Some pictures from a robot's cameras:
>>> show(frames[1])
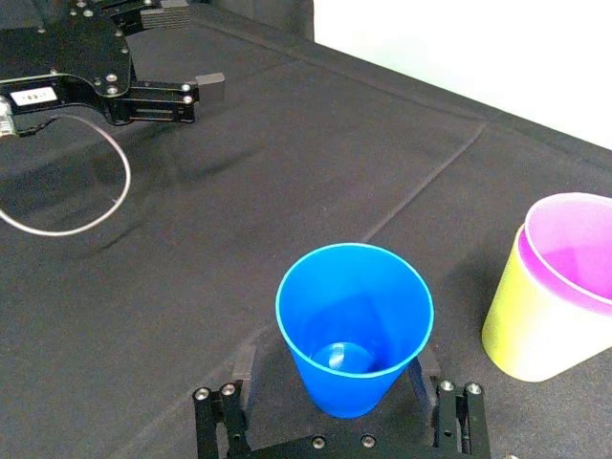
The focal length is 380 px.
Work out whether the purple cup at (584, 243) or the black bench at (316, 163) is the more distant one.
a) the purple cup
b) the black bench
b)
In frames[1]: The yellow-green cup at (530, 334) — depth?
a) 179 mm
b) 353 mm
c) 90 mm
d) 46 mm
a)
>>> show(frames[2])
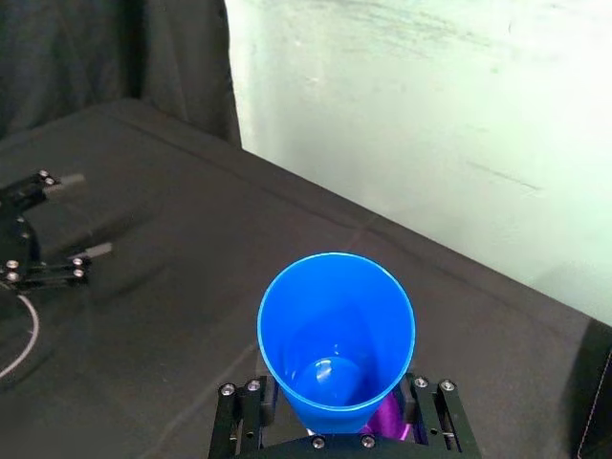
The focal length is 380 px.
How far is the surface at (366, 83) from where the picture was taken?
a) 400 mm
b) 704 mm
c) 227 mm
b)
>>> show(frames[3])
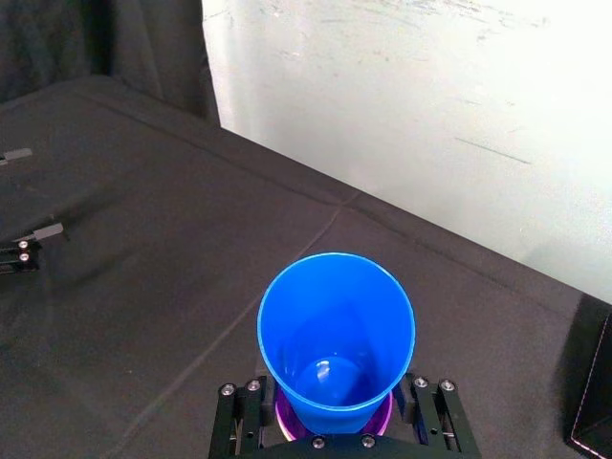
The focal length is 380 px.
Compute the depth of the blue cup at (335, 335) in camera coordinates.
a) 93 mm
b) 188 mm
b)
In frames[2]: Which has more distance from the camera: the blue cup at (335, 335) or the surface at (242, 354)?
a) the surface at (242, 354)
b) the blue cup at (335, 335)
a)
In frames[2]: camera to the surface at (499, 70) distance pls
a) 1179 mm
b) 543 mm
b)
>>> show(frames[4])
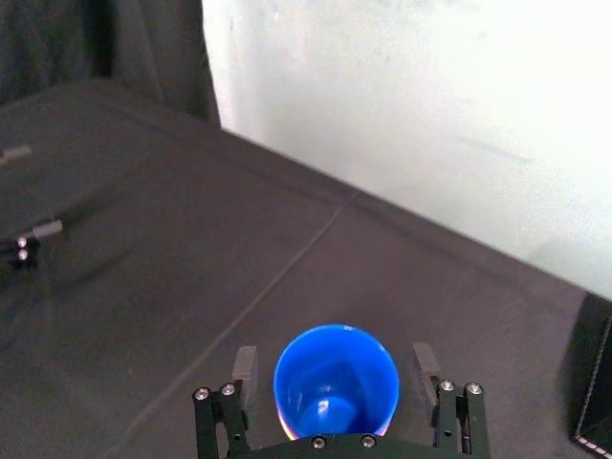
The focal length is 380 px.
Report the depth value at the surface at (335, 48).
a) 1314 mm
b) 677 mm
b)
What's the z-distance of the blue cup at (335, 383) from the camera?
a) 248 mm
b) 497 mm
a)
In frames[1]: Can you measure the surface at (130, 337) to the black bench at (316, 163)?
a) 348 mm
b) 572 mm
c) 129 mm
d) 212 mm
d)
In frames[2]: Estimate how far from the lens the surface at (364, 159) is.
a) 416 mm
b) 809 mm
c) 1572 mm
b)
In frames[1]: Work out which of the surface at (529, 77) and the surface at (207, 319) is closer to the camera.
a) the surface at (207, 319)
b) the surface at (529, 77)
a)
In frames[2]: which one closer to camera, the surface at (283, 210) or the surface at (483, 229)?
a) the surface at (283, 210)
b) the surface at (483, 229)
a)
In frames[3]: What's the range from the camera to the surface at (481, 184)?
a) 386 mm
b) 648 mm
b)
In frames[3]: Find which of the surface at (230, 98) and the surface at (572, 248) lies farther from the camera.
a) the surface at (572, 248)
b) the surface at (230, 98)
b)
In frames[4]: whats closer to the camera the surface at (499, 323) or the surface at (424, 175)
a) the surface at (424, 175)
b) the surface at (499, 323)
b)
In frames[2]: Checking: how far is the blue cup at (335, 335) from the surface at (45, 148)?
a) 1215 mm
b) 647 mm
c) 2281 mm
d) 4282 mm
b)
